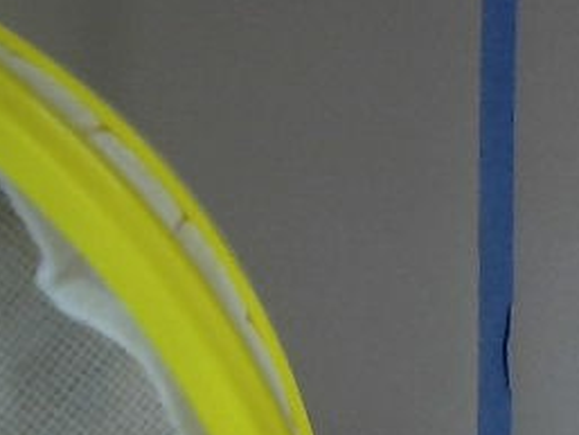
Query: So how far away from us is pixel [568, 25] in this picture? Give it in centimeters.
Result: It's about 29.8 cm away.
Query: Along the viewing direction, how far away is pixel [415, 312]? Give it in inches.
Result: That's 11.7 in.
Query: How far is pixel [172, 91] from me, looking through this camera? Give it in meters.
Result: 0.287 m from the camera.
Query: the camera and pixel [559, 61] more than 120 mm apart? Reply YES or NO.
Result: YES
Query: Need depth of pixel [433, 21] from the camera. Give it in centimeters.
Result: It's 29.4 cm away.
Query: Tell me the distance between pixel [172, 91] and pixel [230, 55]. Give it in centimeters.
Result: Just about 1.9 cm.
